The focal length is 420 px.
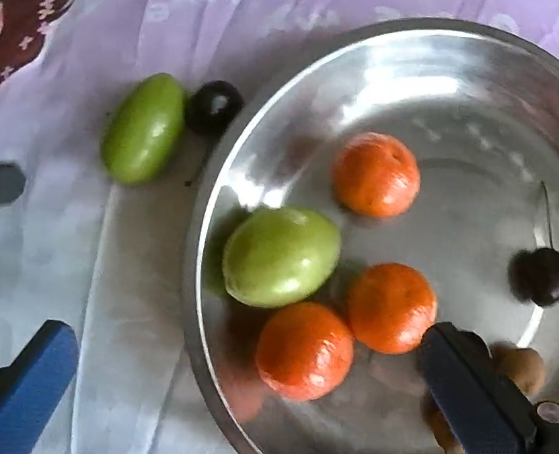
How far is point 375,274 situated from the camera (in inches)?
6.38

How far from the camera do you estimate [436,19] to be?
165 mm

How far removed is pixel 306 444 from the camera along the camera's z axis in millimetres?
167

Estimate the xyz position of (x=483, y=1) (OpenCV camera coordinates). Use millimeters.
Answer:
(126, -131, 200)

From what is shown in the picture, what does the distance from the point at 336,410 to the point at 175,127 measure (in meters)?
0.150

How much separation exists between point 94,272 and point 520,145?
8.96 inches

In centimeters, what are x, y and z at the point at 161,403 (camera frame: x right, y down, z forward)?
(-5.5, 8.5, 17.9)

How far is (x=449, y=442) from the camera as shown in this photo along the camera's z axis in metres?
0.155

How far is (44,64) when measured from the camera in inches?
8.40

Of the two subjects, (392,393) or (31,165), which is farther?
(31,165)

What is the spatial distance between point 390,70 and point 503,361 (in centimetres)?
14.6

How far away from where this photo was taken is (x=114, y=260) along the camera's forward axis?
0.630ft

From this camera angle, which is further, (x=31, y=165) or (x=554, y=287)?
(x=31, y=165)

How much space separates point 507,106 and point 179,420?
0.225m

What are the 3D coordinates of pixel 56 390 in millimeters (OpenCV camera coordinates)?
(-56, 43, 88)

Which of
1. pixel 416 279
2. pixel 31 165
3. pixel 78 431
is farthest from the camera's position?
pixel 31 165

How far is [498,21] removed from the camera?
19.8 cm

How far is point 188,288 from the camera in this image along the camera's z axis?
159mm

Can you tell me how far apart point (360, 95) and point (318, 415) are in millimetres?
150

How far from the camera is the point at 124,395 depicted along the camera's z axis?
181 mm

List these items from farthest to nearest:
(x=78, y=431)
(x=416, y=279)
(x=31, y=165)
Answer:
(x=31, y=165)
(x=78, y=431)
(x=416, y=279)

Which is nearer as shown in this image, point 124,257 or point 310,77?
point 310,77

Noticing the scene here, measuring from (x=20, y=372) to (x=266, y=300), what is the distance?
9.7 cm
